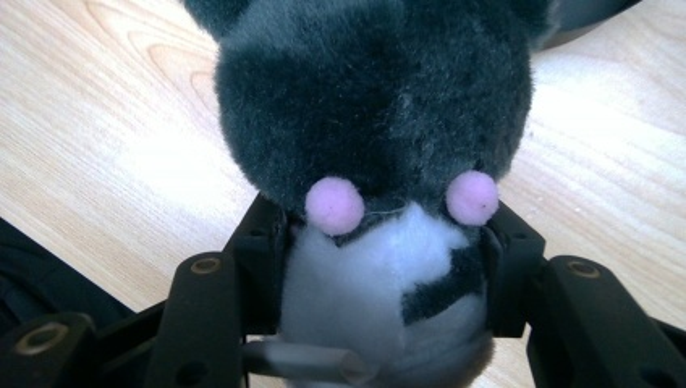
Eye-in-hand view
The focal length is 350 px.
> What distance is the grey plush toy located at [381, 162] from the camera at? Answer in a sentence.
Seen from the camera, the grey plush toy located at [381, 162] lies at a depth of 6.7 centimeters.
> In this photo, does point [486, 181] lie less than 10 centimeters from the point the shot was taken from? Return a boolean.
True
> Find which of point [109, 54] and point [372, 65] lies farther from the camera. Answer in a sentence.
Looking at point [109, 54] and point [372, 65], the one further back is point [109, 54].
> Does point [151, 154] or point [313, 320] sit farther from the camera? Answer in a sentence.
Of the pair point [151, 154] and point [313, 320], the one farther out is point [151, 154].
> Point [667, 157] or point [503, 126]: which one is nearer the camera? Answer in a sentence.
Comparing point [667, 157] with point [503, 126], the nearer to the camera is point [503, 126].
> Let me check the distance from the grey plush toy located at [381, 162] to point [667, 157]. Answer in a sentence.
The real-world distance between the grey plush toy located at [381, 162] and point [667, 157] is approximately 19.6 centimeters.
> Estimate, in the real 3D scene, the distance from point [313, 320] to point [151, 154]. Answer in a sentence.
As the crow flies, point [313, 320] to point [151, 154] is 17.6 centimeters.
